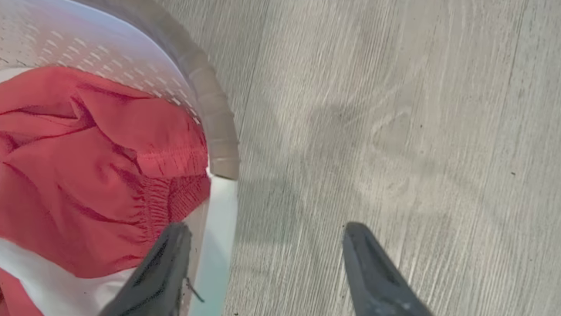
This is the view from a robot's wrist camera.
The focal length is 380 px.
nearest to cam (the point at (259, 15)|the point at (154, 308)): the point at (154, 308)
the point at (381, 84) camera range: 295 mm
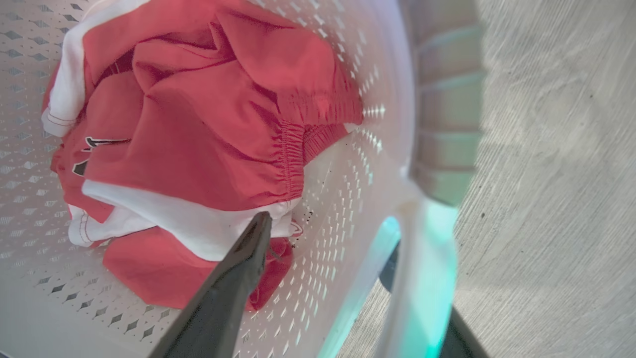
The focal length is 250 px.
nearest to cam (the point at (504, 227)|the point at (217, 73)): the point at (217, 73)
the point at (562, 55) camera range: 159 mm
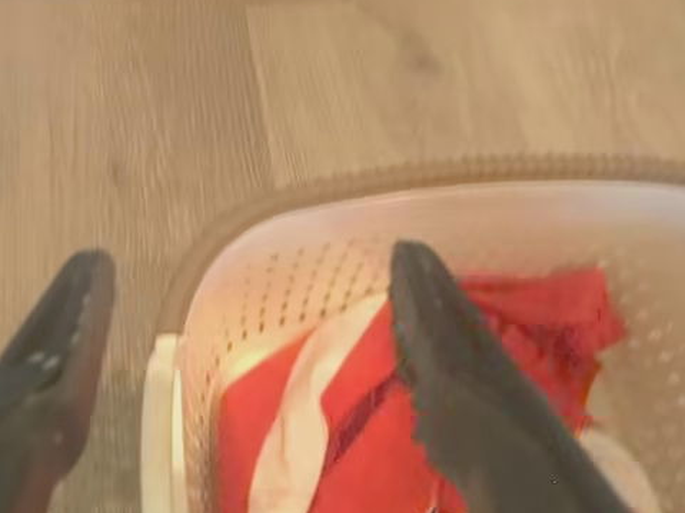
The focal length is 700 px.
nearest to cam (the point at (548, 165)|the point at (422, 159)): the point at (548, 165)
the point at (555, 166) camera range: 316 mm
